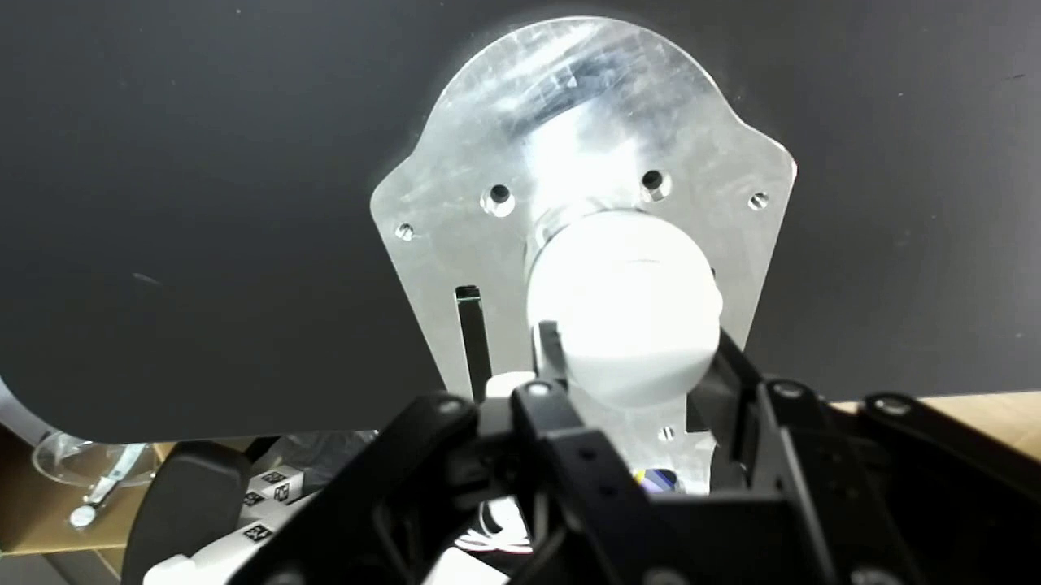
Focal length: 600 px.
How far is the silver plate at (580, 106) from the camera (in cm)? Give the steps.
Actual size ≈ 18.4 cm
Edge pixels: (379, 233), (788, 154)
Size in pixels = sqrt((788 - 379)^2 + (233 - 154)^2) = 417 px
Distance = focal length * actual size / size in pixels = 600 * 18.4 / 417 = 26.5 cm
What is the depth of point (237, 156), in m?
0.281
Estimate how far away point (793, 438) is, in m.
0.102
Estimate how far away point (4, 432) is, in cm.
91.2
